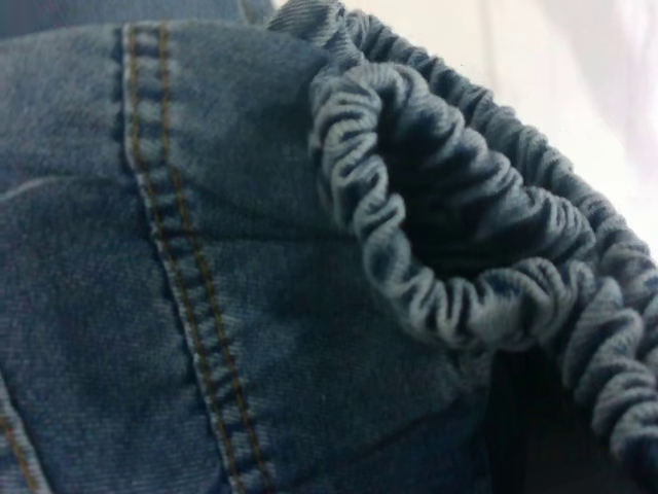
Compare the spot at pixel (550, 473) with the spot at pixel (565, 72): which one is closer to the camera?

The spot at pixel (550, 473)

camera-to-spot at pixel (506, 87) minus camera-to-spot at pixel (613, 448)? Round it. Don't use digits.

Twenty-five centimetres

Tell me if the spot at pixel (427, 36) is farther away than the spot at pixel (551, 31).

Nope

